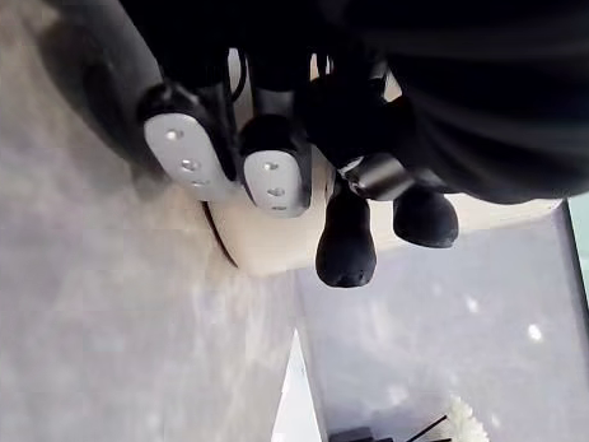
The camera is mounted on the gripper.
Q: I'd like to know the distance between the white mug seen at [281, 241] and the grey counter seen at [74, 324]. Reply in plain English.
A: The actual distance between the white mug seen at [281, 241] and the grey counter seen at [74, 324] is close to 82 millimetres.
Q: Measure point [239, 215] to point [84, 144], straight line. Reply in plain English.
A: From point [239, 215] to point [84, 144] it is 66 millimetres.
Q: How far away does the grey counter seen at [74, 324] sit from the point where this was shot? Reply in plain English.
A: The grey counter seen at [74, 324] sits 67 millimetres from the camera.
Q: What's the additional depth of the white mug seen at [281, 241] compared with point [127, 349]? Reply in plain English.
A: From the viewpoint, the white mug seen at [281, 241] is farther than point [127, 349] by approximately 63 millimetres.
